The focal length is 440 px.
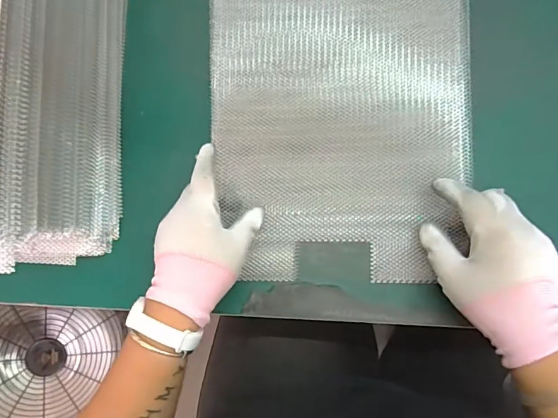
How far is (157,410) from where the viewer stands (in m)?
0.364

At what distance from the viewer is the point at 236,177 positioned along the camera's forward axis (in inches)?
18.09

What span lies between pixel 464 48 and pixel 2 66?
0.406 meters

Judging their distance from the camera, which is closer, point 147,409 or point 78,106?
point 147,409

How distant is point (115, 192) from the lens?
0.461 meters

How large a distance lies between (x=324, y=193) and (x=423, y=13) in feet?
0.661

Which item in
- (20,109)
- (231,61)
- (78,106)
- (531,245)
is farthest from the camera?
(231,61)

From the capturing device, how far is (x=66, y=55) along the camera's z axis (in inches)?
15.65

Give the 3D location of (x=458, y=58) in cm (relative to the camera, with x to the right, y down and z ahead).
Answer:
(17.0, -14.1, 45.6)

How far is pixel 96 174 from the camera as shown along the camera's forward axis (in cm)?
43.7

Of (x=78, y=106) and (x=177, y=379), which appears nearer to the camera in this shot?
(x=177, y=379)

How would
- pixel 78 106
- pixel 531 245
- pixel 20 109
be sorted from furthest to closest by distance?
pixel 78 106 → pixel 531 245 → pixel 20 109

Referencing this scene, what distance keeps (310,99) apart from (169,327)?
27.2 centimetres

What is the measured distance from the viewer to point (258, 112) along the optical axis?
0.470 metres

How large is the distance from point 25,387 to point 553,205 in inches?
38.24

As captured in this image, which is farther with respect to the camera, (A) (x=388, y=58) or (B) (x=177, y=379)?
(A) (x=388, y=58)

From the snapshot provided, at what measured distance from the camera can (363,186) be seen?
0.461 metres

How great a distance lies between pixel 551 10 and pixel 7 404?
1.075 meters

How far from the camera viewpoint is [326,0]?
1.582ft

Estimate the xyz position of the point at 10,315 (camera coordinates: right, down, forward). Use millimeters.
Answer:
(-563, 225, 861)

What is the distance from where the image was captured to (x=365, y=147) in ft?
1.531

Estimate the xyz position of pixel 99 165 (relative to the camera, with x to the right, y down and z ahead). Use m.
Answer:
(-0.184, -0.043, 0.442)

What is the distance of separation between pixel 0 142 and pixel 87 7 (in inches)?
7.78
